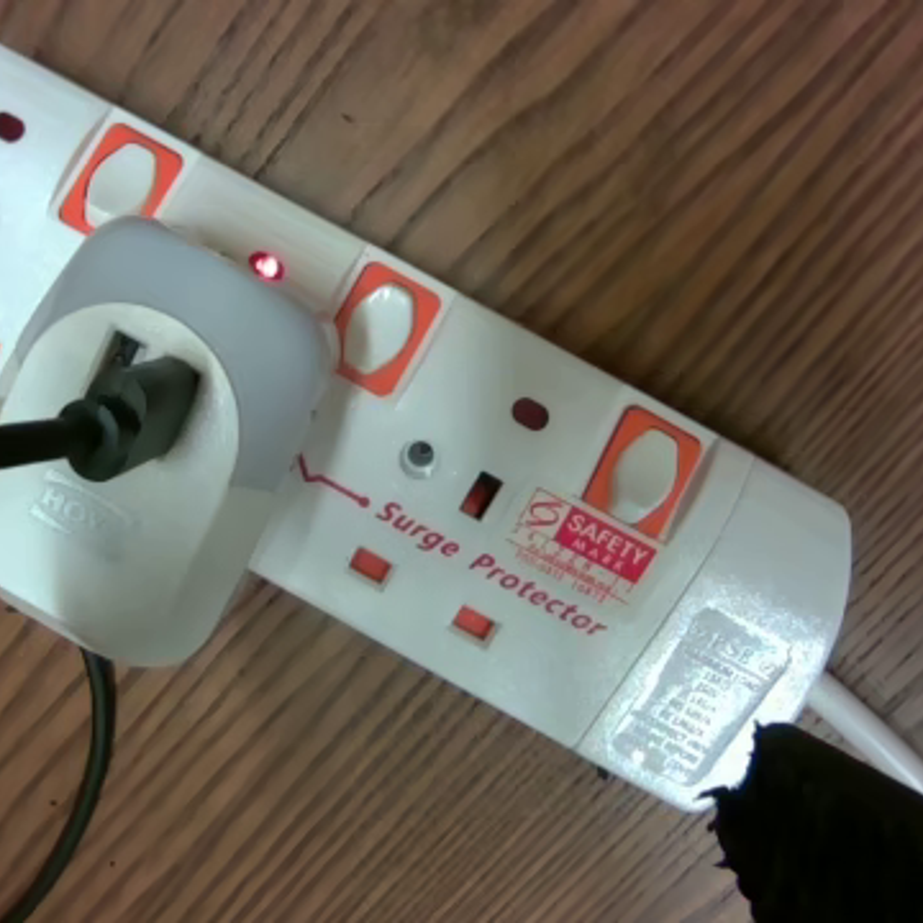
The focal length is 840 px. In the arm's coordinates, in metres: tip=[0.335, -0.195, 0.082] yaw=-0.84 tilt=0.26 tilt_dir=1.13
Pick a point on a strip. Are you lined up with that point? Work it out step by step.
Strip: at (560, 514)
Spot straight below the gripper: (380, 577)
Gap right in the picture ≈ 0.033 m
Gap up in the picture ≈ 0.014 m
Picture right, in the arm's axes = (cos(yaw), sin(yaw)) = (cos(-0.84), sin(-0.84)) = (0.667, -0.745)
Picture up, in the arm's axes = (-sin(yaw), cos(yaw)) = (0.745, 0.667)
Move = gap right · picture right + gap up · picture up = 0.033 · (0.667, -0.745) + 0.014 · (0.745, 0.667) = (0.032, -0.015) m
Target = tip + move = (0.335, -0.195) + (0.032, -0.015) = (0.367, -0.210) m
Distance to move = √(0.032² + (-0.015)²) = 0.035 m
Lined up (within 0.02 m)? 0.035 ≥ 0.02, so no
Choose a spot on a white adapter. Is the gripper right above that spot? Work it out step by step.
White adapter: at (75, 555)
Spot straight below the gripper: (380, 577)
Gap right in the picture ≈ -0.047 m
Gap up in the picture ≈ 0.012 m
Picture right, in the arm's axes = (cos(yaw), sin(yaw)) = (cos(-0.84), sin(-0.84)) = (0.667, -0.745)
Picture up, in the arm's axes = (-sin(yaw), cos(yaw)) = (0.745, 0.667)
Move = gap right · picture right + gap up · picture up = -0.047 · (0.667, -0.745) + 0.012 · (0.745, 0.667) = (-0.022, 0.043) m
Target = tip + move = (0.335, -0.195) + (-0.022, 0.043) = (0.313, -0.152) m
Distance to move = √((-0.022)² + 0.043²) = 0.048 m
Lined up (within 0.02 m)? 0.048 ≥ 0.02, so no
